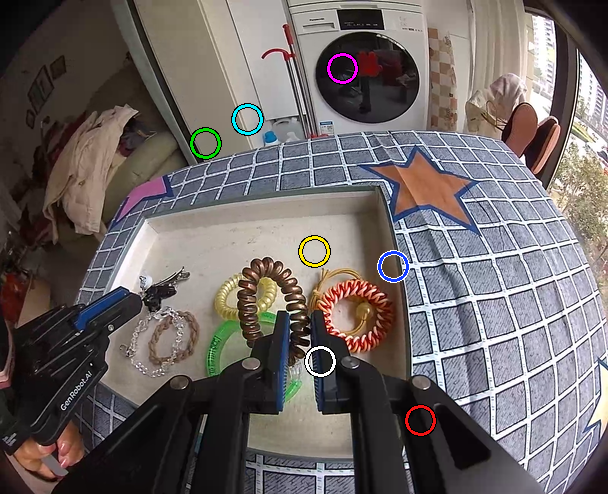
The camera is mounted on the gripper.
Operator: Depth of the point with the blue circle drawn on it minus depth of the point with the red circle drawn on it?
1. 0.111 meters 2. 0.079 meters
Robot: 1
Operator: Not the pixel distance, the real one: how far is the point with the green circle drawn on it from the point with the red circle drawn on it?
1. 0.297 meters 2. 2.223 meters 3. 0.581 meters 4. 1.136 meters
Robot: 4
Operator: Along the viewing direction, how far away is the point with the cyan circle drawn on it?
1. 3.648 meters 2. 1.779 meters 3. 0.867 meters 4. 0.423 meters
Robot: 3
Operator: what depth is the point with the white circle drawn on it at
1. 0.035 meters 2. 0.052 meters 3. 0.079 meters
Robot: 3
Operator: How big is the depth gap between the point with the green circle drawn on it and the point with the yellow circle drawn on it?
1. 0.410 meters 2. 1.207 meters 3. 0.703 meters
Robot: 3
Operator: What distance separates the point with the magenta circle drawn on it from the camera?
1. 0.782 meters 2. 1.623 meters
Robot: 1
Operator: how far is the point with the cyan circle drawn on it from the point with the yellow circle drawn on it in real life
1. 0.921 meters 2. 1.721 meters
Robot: 1
